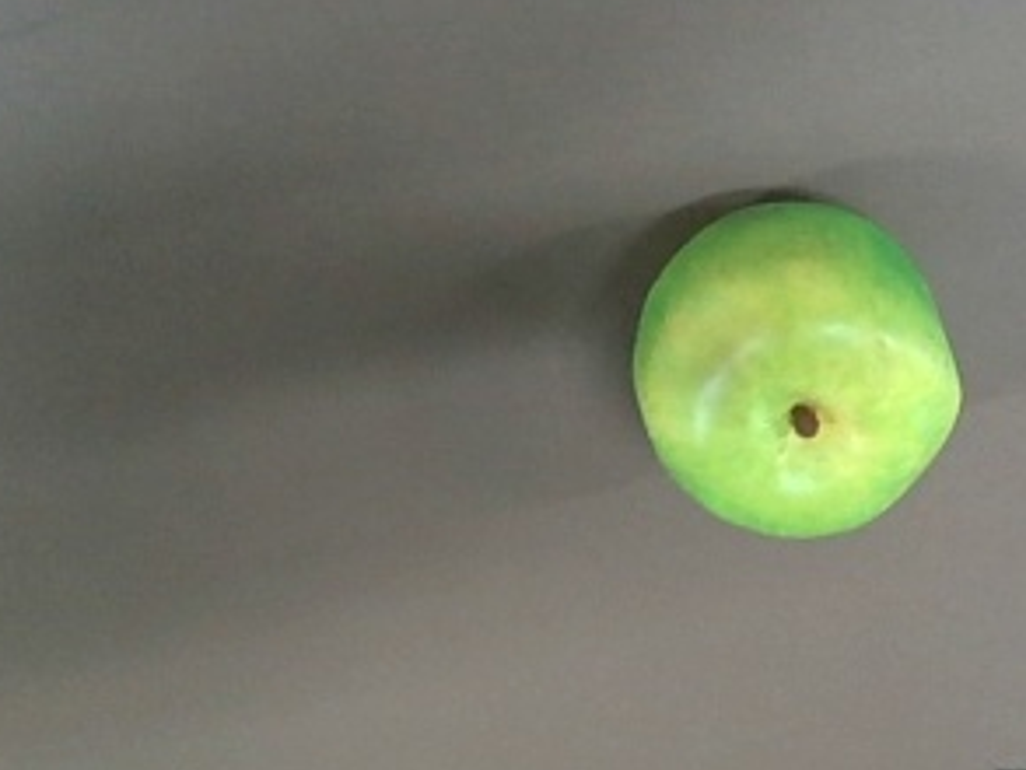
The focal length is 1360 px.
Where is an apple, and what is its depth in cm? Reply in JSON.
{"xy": [800, 365], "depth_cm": 31.7}
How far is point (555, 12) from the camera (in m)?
0.33
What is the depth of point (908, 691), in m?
0.45
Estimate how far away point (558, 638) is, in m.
0.42
